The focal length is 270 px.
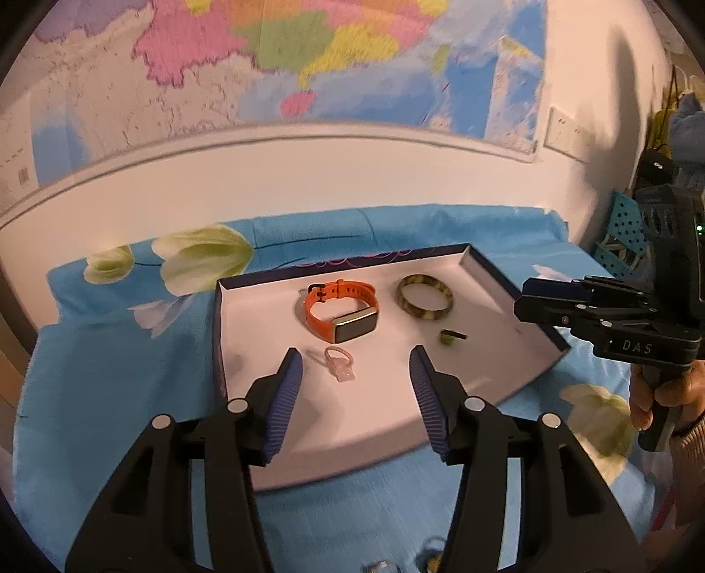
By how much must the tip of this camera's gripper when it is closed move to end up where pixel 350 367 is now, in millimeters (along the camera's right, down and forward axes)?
(-4, 29, 70)

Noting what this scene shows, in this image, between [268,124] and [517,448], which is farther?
[268,124]

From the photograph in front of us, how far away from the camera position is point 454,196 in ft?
1.264

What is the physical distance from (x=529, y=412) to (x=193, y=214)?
397mm

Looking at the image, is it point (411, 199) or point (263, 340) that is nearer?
point (263, 340)

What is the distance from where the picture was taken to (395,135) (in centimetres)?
29.6

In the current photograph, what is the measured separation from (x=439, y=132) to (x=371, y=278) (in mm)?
221

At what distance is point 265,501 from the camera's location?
121 millimetres

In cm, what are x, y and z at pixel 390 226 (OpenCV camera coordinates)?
(4.6, -7.4, 34.6)

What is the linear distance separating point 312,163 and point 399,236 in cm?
14.7

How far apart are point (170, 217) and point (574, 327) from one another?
15.35 inches

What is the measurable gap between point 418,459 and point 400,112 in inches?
13.80

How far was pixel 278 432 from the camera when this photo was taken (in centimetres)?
7.8

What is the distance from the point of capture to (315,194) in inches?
12.29

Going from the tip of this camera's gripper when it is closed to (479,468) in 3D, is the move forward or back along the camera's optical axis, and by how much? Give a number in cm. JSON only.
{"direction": "back", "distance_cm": 8.2}

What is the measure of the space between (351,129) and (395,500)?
347 millimetres

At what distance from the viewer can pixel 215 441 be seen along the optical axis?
0.190ft

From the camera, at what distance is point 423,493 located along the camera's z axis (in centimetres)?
13.4

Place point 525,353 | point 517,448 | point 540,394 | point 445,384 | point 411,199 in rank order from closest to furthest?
point 517,448, point 445,384, point 540,394, point 525,353, point 411,199

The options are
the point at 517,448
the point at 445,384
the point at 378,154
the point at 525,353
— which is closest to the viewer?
the point at 517,448

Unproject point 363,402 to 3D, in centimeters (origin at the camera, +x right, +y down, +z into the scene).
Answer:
(0.6, 8.7, 18.6)

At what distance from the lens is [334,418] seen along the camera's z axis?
17.4cm

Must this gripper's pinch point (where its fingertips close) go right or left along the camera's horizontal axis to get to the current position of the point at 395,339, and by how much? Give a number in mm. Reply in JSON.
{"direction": "right", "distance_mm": 36}

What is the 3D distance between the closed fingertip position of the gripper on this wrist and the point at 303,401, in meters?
0.081

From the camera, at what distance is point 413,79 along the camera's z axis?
0.825 feet

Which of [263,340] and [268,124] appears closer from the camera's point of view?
[263,340]

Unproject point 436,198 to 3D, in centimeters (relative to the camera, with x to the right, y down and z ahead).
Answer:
(12.1, -12.7, 37.6)
